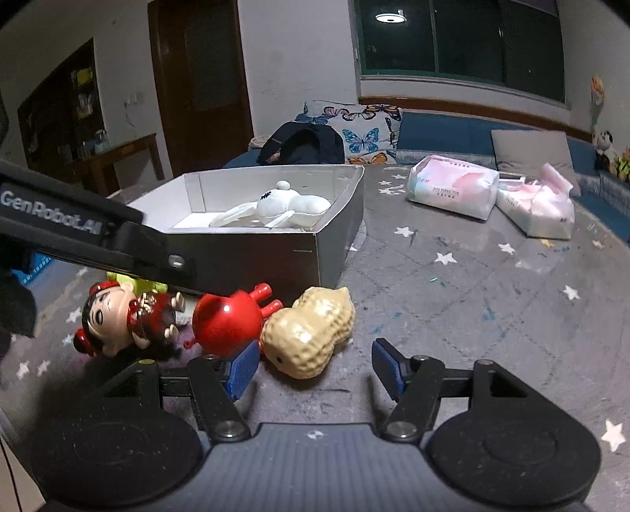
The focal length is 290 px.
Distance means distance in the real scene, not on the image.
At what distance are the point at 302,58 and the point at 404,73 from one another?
0.957m

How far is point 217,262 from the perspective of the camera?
8.64 inches

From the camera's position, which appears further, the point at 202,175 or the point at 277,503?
the point at 202,175

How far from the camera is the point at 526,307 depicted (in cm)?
20.3

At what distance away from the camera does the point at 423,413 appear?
62mm

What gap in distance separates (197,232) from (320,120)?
1627mm

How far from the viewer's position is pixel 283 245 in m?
0.196

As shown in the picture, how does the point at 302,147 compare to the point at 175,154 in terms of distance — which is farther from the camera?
the point at 175,154

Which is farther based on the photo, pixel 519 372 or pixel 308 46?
pixel 308 46

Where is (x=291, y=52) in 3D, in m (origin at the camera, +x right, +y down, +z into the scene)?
(-0.159, -1.539, 1.623)

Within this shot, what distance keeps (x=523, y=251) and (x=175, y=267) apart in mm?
338

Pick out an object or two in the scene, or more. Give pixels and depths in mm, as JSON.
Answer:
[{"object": "white plush rabbit", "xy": [291, 205], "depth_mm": 313}, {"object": "red dress", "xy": [126, 319], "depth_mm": 189}, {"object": "dark backpack", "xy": [303, 148], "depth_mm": 1328}, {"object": "red round toy", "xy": [228, 319], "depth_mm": 168}, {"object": "white-lined box", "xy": [252, 252], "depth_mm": 206}, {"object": "tan peanut toy", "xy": [309, 331], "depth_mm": 161}]

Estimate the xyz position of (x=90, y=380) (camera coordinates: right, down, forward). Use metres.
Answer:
(-0.184, 0.088, 0.176)

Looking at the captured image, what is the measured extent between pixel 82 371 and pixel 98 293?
7.5 cm

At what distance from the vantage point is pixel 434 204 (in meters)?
0.371

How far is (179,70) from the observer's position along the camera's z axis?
1925mm

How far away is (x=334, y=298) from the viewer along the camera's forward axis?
18.5 centimetres

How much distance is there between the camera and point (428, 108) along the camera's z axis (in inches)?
72.84
